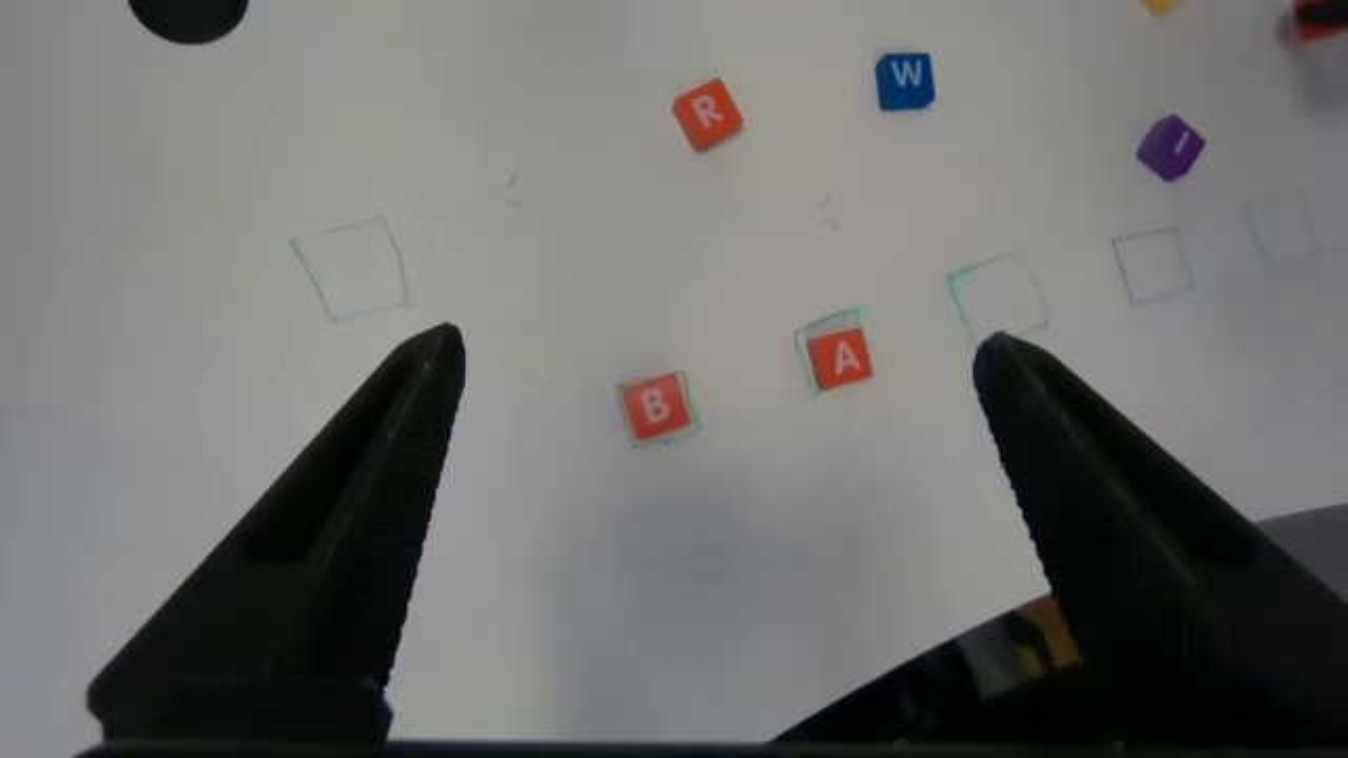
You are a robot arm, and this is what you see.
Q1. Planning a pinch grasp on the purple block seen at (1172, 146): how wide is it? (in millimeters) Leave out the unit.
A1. 34

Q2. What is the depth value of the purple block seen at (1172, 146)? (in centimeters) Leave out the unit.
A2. 43.8

